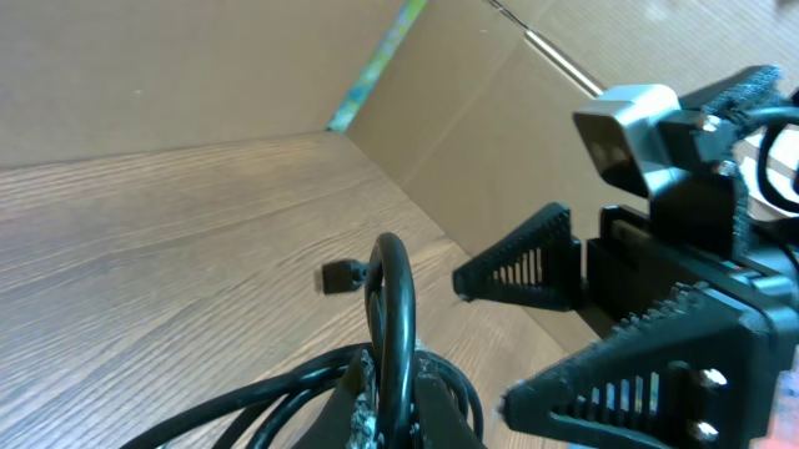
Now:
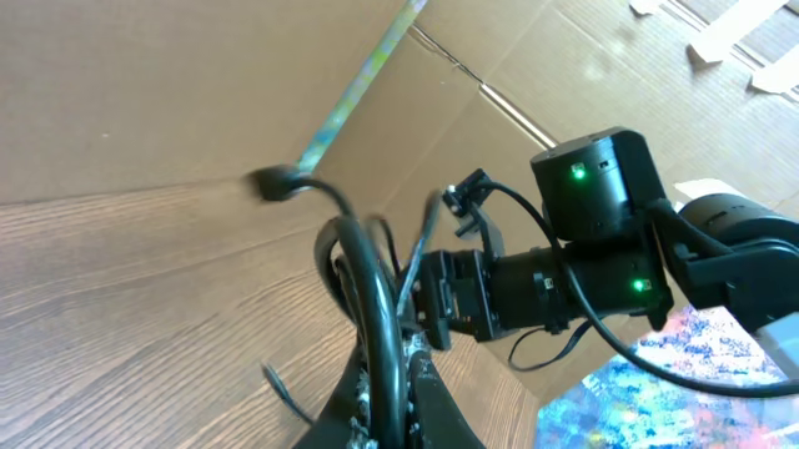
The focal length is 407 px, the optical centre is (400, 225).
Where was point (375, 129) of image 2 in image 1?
[410, 84]
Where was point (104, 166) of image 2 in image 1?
[139, 124]
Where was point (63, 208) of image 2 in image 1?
[102, 168]
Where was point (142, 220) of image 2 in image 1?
[179, 179]
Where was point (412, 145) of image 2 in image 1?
[450, 100]
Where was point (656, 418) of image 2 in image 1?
hidden
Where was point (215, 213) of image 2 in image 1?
[250, 173]
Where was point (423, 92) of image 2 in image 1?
[462, 42]
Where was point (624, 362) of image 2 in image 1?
hidden
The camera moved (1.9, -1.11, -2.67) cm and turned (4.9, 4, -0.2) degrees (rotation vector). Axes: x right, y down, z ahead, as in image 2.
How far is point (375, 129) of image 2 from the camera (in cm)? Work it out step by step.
Same point in image 1: (410, 84)
Lens distortion: small
With the camera's turn undone = (410, 84) rotated by (-4.9, -4, 0.2) degrees = (382, 122)
Parallax in x = 382 - 375 = 7 px, too small to triangulate
Depth by eye ≈ 97.6 cm
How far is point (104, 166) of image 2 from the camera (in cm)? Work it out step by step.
Same point in image 1: (139, 124)
Lens distortion: small
With the camera's turn undone = (139, 124) rotated by (-4.9, -4, 0.2) degrees = (103, 155)
Parallax in y = 155 - 166 = -11 px
Pixels from centre = 155 - 225 = -70 px
Depth = (focal length * move down - pixels from centre * move ahead) / parallax = (407 * (-1.11) - (-70) * (-2.67)) / (-11) = (-451.77 - 186.9) / (-11) = -638.67 / (-11) = 58.1 cm
